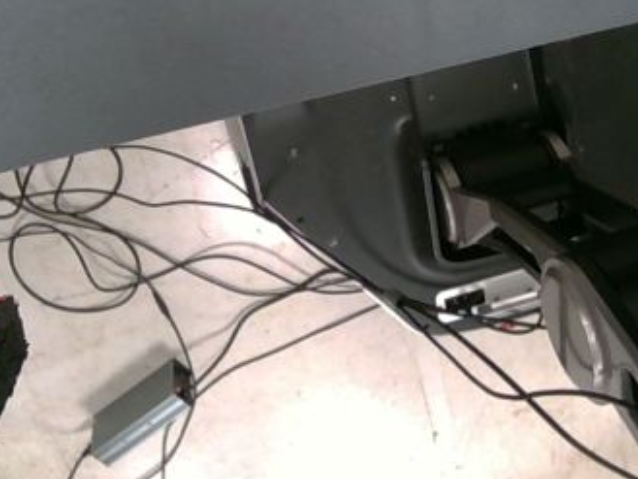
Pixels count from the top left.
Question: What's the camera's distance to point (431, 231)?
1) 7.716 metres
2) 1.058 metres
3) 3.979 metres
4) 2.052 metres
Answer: 2

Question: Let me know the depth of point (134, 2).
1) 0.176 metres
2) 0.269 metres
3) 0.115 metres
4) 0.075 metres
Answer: 2

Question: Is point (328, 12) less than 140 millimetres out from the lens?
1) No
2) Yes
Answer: 1

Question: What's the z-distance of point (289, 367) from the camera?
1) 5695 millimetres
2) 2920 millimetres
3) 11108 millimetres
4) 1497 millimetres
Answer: 4

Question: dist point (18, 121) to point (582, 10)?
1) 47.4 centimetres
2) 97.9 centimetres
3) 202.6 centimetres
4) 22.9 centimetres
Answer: 4

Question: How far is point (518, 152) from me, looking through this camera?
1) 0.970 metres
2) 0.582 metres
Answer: 1

